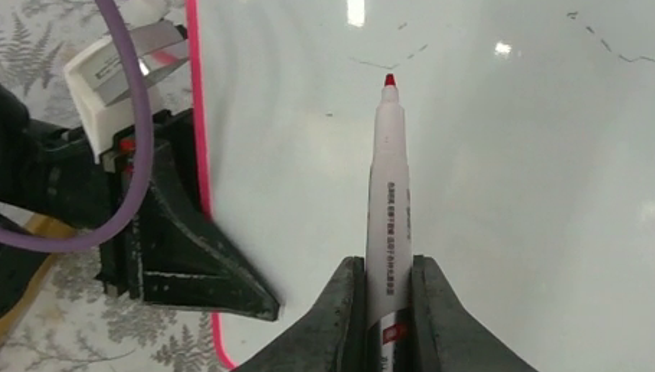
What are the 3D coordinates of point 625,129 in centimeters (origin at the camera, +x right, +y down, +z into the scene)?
(13.5, -2.6, 26.9)

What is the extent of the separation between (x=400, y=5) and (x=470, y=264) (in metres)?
0.138

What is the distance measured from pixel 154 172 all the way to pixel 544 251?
0.208 meters

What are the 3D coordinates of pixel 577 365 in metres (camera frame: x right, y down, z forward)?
(0.137, 0.098, 0.327)

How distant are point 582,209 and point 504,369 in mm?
234

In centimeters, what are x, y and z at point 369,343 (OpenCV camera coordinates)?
(0.8, 3.0, 11.7)

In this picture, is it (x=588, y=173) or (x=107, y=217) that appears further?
(x=107, y=217)

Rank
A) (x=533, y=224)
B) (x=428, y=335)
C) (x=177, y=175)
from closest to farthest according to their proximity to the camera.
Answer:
(x=428, y=335)
(x=533, y=224)
(x=177, y=175)

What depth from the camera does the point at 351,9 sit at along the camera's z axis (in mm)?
293

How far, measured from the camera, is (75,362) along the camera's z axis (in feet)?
1.578

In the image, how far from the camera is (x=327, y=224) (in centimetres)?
34.9

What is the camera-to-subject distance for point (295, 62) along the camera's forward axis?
0.315 meters

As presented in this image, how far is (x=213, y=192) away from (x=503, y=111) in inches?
6.78

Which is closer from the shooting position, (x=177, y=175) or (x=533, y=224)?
(x=533, y=224)

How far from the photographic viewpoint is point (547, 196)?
0.295 m

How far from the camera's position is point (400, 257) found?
13.0cm

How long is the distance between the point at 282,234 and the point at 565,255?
15.7cm

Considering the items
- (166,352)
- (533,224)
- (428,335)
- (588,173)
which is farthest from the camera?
(166,352)

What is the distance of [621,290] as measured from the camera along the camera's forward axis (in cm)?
30.0

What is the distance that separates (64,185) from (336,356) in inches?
12.55

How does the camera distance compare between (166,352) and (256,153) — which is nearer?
(256,153)

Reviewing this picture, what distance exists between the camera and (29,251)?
39.2cm

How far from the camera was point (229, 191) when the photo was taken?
363 mm
